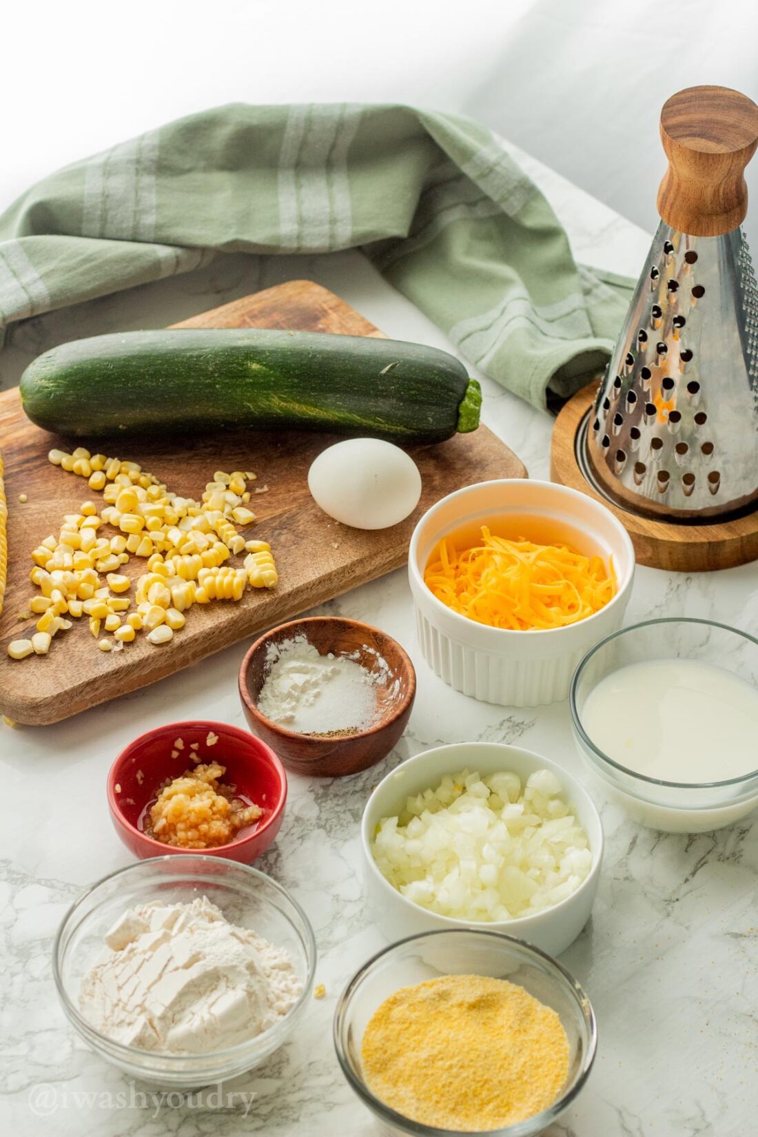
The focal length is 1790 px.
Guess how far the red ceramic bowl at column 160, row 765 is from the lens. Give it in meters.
About 0.817 m.

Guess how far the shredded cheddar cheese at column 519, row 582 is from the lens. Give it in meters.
About 0.853 m.

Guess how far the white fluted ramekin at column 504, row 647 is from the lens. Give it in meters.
About 0.832 m.

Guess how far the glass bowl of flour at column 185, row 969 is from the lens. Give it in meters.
About 0.711 m.

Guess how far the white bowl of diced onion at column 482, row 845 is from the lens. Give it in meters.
About 0.758 m.

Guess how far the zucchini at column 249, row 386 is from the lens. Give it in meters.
About 0.971 m.

